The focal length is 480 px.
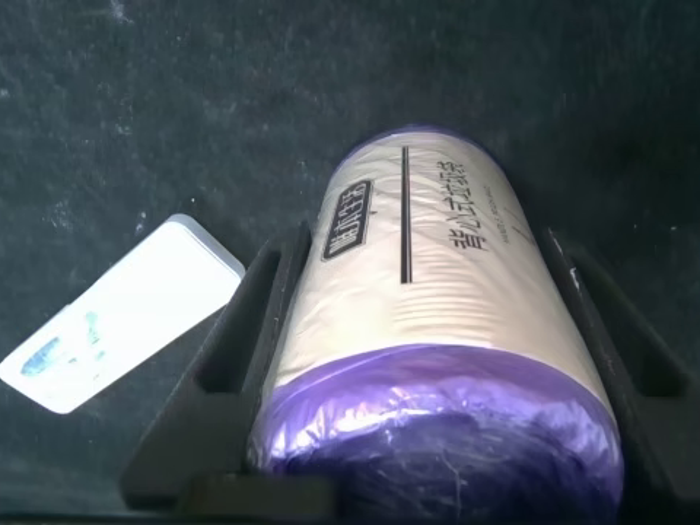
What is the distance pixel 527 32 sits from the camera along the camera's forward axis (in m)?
0.13

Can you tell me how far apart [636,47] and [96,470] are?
1.059 ft

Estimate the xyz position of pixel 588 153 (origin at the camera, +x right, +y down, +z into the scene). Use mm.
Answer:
(75, -34, 142)

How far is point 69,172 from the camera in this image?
171 millimetres

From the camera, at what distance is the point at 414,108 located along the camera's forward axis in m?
0.14

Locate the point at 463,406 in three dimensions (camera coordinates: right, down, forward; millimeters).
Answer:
(16, 21, 67)

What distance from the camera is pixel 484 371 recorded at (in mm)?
69

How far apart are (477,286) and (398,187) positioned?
0.146 ft

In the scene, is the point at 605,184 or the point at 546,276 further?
the point at 605,184

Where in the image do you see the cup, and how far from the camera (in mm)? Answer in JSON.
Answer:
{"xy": [426, 336], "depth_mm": 74}

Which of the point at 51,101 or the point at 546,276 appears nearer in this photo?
the point at 546,276

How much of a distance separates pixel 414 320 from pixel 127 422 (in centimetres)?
22.4

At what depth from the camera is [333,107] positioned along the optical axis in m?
0.14

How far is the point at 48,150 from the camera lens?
168 millimetres

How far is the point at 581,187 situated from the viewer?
0.15 meters

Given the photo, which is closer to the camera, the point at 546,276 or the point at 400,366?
the point at 400,366

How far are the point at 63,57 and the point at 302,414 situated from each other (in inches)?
5.47

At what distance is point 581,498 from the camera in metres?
0.07
